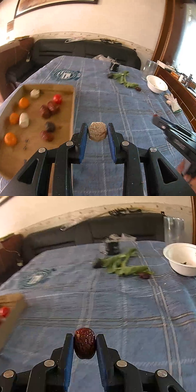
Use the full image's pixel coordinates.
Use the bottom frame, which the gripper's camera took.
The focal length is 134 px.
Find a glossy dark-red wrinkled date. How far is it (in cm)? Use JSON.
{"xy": [84, 346], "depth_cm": 11.2}
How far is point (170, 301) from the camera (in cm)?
23.3
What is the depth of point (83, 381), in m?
0.164
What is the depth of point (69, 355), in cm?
8.9
